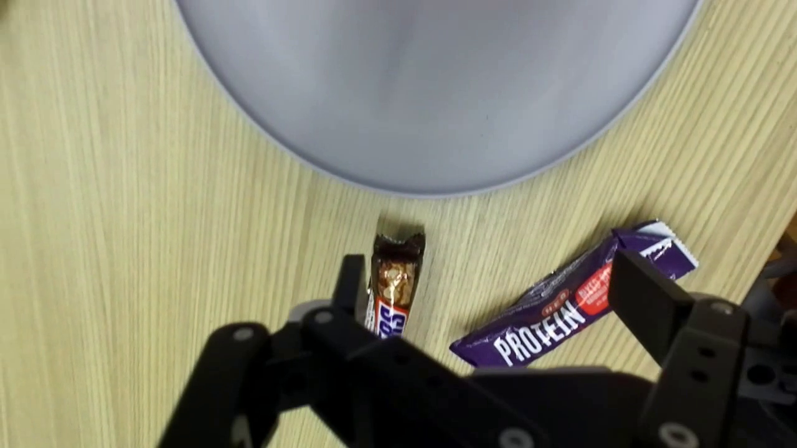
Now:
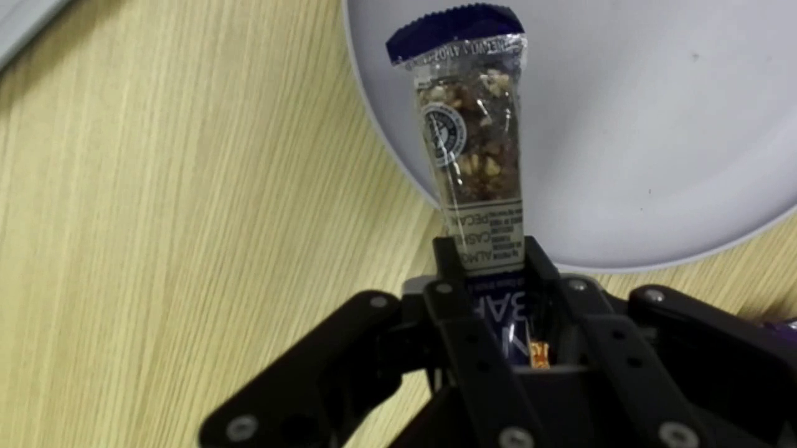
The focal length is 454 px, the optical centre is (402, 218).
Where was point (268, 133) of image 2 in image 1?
[150, 104]
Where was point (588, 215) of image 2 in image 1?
[435, 145]
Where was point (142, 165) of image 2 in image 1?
[62, 143]
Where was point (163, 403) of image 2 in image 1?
[128, 333]
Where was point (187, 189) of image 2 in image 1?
[100, 159]
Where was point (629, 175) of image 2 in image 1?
[465, 104]
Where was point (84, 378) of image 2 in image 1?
[66, 317]
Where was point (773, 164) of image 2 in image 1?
[599, 77]
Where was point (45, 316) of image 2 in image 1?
[25, 271]
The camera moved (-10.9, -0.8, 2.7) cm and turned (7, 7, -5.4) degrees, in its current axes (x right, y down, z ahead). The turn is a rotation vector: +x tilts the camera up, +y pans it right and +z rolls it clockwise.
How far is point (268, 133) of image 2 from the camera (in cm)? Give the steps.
Match in image 1: (150, 104)
Lens distortion: small
Without the rotation = (150, 104) rotated by (-7, -7, 5.4) degrees = (90, 128)
Shift in x = 90 - 268 = -178 px
Pixels from centre = 90 - 402 = -312 px
Depth = (focal length * move right - pixels from centre * move ahead) / shift = (454 * (-10.9) - (-312) * 2.7) / (-178) = (-4948.6 - (-842.4)) / (-178) = -4106.2 / (-178) = 23.1 cm
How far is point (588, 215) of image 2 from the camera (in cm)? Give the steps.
Match in image 1: (435, 145)
Lens distortion: small
Without the rotation = (435, 145) rotated by (-7, -7, 5.4) degrees = (383, 202)
Shift in x = 383 - 588 = -205 px
Pixels from centre = 383 - 402 = -19 px
Depth = (focal length * move right - pixels from centre * move ahead) / shift = (454 * (-10.9) - (-19) * 2.7) / (-205) = (-4948.6 - (-51.3)) / (-205) = -4897.3 / (-205) = 23.9 cm
